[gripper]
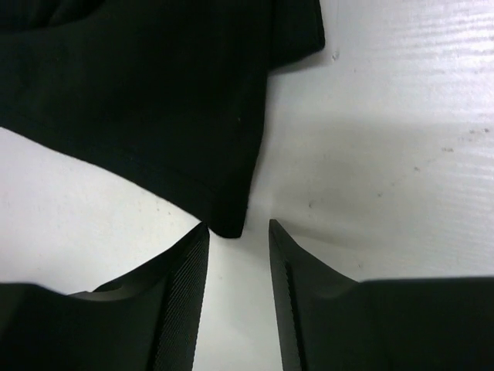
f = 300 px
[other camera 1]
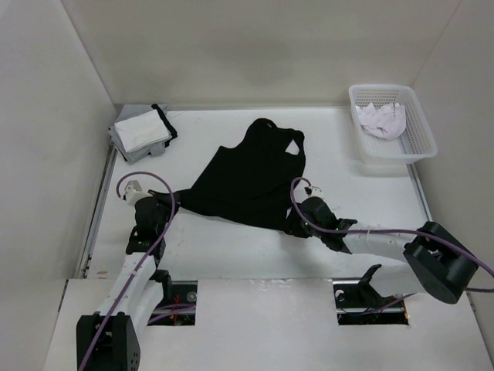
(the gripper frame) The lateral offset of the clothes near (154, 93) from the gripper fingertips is 4.5 cm left.
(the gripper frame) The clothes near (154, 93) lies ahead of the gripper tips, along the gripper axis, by 6.3 cm.
